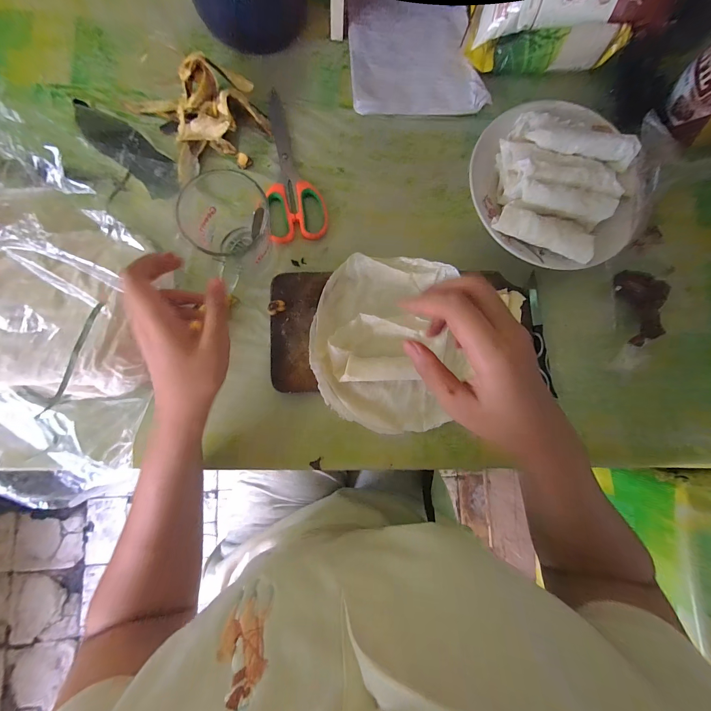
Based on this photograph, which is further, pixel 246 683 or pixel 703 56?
pixel 703 56

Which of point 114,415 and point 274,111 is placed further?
point 274,111

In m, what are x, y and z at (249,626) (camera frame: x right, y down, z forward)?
(-0.070, 0.180, 0.205)

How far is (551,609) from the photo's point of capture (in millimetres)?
210

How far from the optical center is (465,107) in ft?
1.295

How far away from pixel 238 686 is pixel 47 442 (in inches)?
11.06

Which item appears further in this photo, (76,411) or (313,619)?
(76,411)

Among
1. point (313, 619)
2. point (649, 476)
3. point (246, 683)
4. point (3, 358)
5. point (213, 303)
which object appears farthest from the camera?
point (649, 476)

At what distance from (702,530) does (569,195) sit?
0.431m

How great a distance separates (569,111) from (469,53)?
15.1 centimetres

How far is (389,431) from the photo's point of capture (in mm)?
349

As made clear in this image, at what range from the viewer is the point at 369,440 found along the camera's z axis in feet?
1.153

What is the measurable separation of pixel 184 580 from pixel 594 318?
1.775ft

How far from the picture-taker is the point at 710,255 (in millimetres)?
418

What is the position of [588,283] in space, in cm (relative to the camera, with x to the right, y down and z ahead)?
(29.6, -9.2, 39.3)

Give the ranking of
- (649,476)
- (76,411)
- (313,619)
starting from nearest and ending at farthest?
(313,619) < (76,411) < (649,476)

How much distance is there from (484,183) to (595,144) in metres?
0.128

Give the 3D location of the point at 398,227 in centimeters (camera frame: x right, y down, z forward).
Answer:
(5.3, -15.7, 38.0)

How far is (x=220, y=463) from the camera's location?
0.324 m

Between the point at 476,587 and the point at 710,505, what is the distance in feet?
1.227

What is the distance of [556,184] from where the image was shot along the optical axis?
344 millimetres

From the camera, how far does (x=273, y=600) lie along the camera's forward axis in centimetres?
22.0

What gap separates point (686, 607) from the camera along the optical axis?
1.236ft
